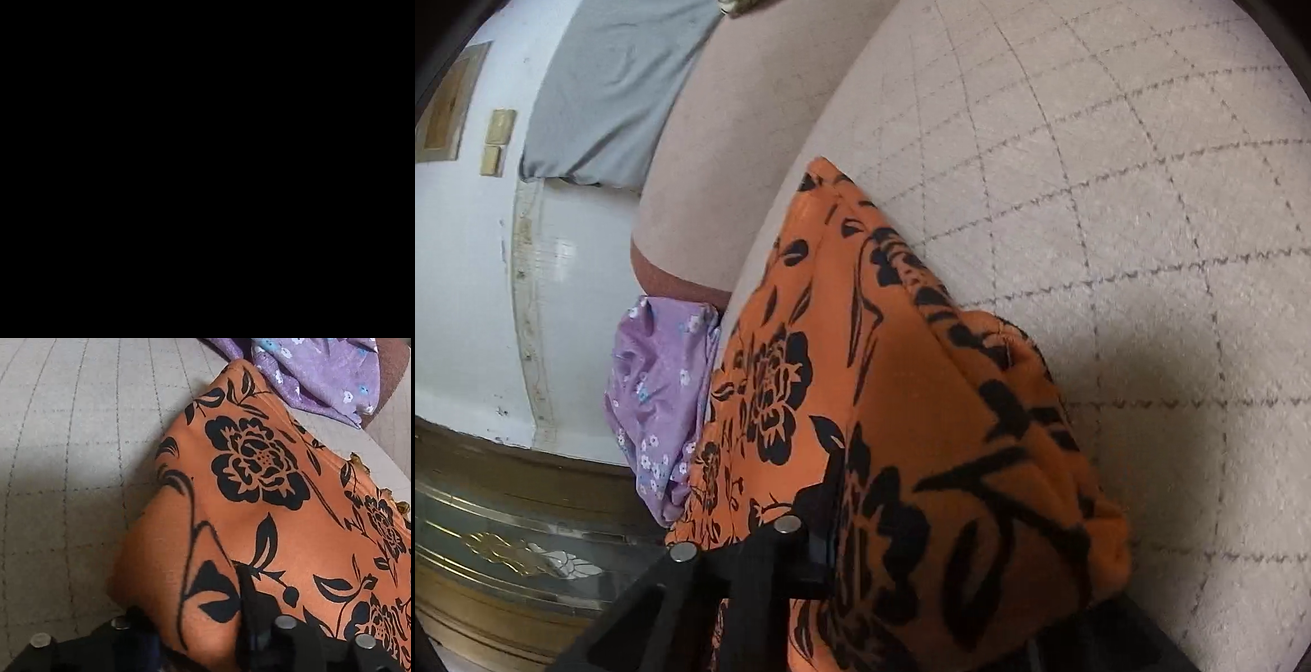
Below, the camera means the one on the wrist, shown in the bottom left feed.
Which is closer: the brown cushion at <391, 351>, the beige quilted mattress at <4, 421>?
beige quilted mattress

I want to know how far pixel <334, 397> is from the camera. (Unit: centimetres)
33.9

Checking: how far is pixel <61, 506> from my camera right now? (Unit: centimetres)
13.2

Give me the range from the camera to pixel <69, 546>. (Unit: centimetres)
12.4

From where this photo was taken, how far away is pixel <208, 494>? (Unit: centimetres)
14.1

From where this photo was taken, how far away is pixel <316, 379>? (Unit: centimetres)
31.6

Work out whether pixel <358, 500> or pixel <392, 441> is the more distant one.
pixel <392, 441>

